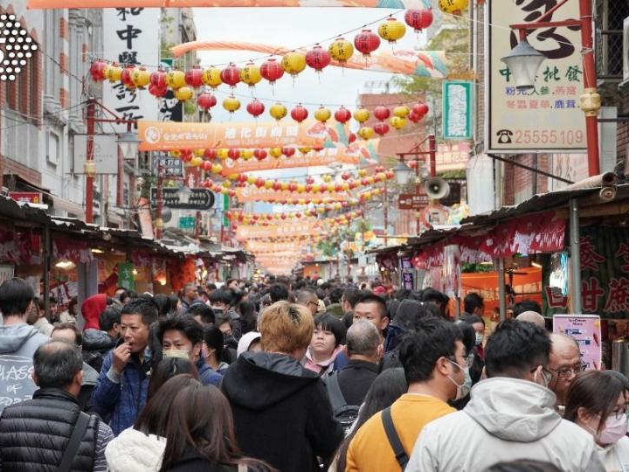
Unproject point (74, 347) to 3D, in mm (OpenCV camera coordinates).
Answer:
(-1200, 558, 5672)

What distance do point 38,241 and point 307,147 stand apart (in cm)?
1647

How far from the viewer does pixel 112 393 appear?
285 inches

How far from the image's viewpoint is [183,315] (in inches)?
298

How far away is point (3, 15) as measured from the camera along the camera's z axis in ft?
70.3

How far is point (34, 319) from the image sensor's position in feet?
40.6

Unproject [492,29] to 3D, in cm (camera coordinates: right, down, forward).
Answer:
(286, -333, 1839)

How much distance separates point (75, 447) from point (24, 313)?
2803mm

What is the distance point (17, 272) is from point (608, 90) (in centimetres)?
1008

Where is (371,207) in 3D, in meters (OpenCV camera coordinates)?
(3.81, -1.89, 75.97)

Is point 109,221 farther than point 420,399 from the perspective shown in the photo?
Yes

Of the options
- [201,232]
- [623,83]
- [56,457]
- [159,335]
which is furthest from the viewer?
[201,232]

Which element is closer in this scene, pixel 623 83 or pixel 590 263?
pixel 590 263

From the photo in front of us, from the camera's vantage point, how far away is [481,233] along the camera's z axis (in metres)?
17.0

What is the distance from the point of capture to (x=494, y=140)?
1759 cm

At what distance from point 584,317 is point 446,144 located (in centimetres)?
2843

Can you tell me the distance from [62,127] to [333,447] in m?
27.1

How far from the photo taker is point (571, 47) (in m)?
17.8

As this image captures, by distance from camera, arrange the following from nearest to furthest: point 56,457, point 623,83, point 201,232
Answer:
point 56,457, point 623,83, point 201,232

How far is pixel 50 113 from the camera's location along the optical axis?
29.6m

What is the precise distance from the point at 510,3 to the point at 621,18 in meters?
1.76

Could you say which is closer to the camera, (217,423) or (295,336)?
(217,423)

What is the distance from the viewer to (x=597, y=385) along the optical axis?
5281mm
